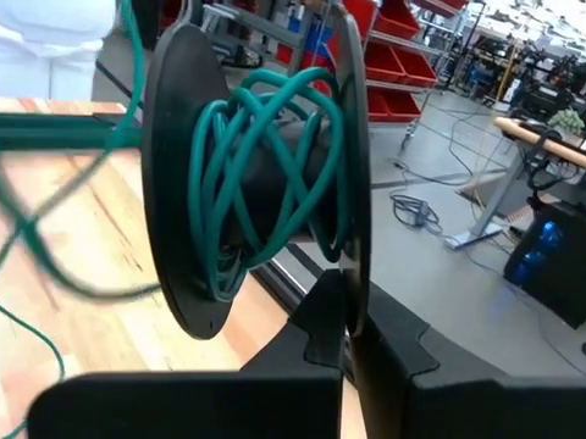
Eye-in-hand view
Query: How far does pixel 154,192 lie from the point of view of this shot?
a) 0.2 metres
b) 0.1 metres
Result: b)
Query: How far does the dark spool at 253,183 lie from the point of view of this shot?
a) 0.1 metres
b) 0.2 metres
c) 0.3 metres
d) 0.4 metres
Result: a)
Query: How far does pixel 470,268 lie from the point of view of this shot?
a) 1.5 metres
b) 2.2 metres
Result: b)
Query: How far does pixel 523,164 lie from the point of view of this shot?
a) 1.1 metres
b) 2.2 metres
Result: b)
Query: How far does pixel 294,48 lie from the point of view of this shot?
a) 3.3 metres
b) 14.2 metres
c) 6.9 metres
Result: a)
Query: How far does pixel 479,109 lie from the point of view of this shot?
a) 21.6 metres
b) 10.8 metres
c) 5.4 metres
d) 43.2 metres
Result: c)
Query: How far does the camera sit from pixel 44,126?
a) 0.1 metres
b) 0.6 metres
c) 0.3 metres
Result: b)
